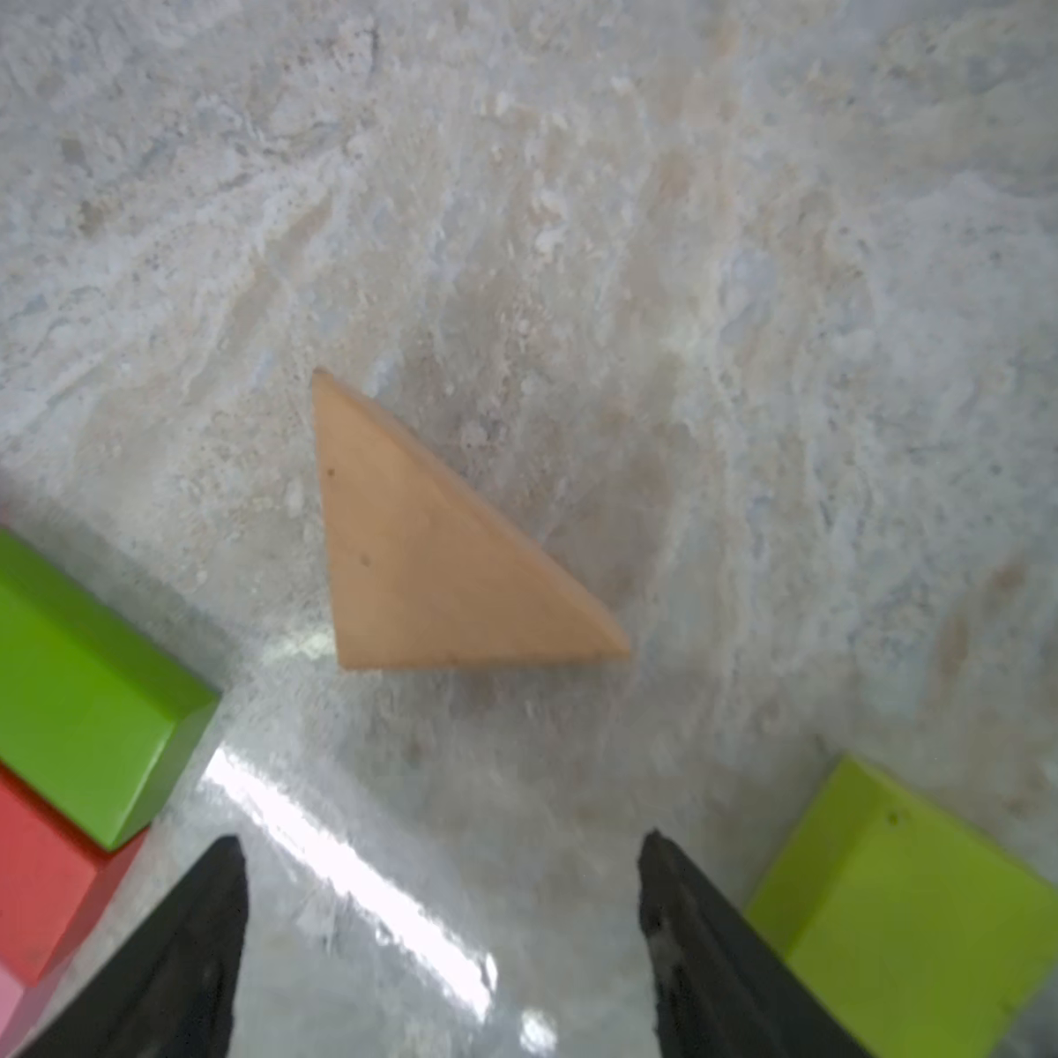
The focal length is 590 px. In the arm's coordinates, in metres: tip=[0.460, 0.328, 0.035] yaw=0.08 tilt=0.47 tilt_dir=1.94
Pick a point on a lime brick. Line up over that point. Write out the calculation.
Lime brick: pixel (916, 906)
Where the gripper would land: (469, 812)
Gap right in the picture ~ 0.068 m
Gap up in the picture ~ 0.000 m
Picture right, in the arm's axes = (cos(yaw), sin(yaw)) = (cos(0.08), sin(0.08)) = (0.997, 0.080)
Picture up, in the arm's axes = (-sin(yaw), cos(yaw)) = (-0.080, 0.997)
Move = gap right * picture right + gap up * picture up = 0.068 * (0.997, 0.080) + 0.000 * (-0.080, 0.997) = (0.068, 0.005) m
Goal = tip + move = (0.460, 0.328) + (0.068, 0.005) = (0.528, 0.333) m
Distance to move = sqrt(0.068**2 + 0.005**2) = 0.068 m
Lined up already (within 0.02 m)? 0.068 >= 0.02, so no
